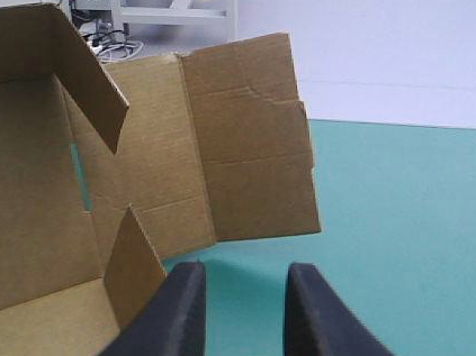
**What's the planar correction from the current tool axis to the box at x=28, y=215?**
left 6.8 inches, down 5.2 inches

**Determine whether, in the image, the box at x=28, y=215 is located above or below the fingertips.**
above

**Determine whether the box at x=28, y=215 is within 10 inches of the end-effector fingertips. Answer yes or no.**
no

